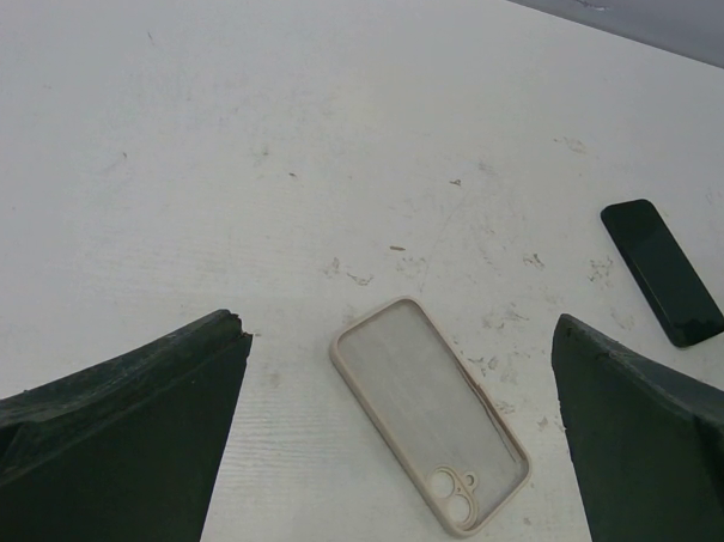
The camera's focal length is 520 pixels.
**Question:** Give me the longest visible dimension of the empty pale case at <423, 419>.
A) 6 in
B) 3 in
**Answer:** A)

